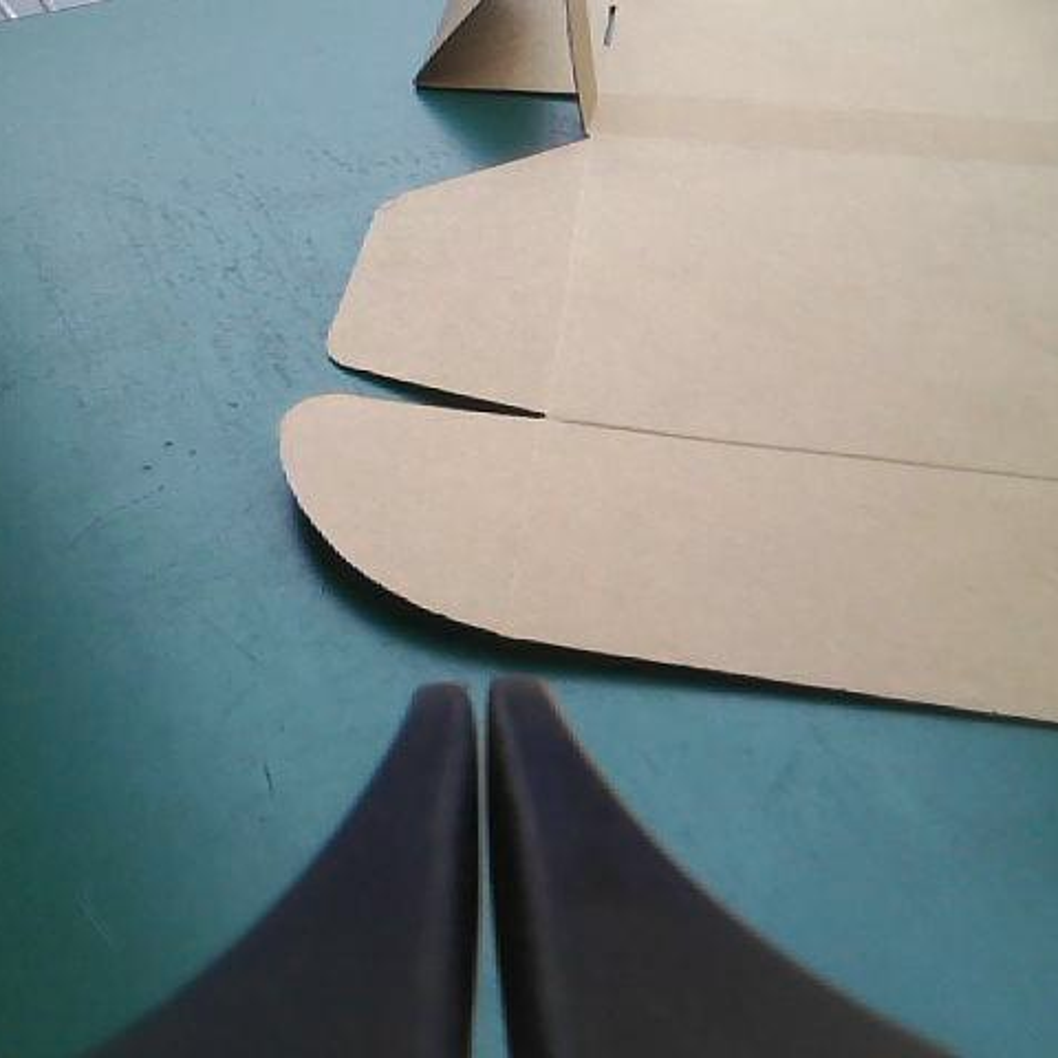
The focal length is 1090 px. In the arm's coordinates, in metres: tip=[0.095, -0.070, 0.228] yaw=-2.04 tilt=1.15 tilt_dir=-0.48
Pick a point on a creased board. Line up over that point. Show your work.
Creased board: at (838, 309)
Going straight down, the gripper lands: below the image
Gap right in the image ≈ 0.162 m
Gap up in the image ≈ 0.311 m
Image right, in the arm's axes = (cos(yaw), sin(yaw)) = (cos(-2.04), sin(-2.04)) = (-0.452, -0.892)
Image up, in the arm's axes = (-sin(yaw), cos(yaw)) = (0.892, -0.452)
Move = gap right × image right + gap up × image up = 0.162 × (-0.452, -0.892) + 0.311 × (0.892, -0.452) = (0.204, -0.285) m
New position = tip + move = (0.095, -0.070) + (0.204, -0.285) = (0.299, -0.355) m
Length of the move = √(0.204² + (-0.285)²) = 0.350 m
Lined up already (within 0.02 m)? 0.350 ≥ 0.02, so no
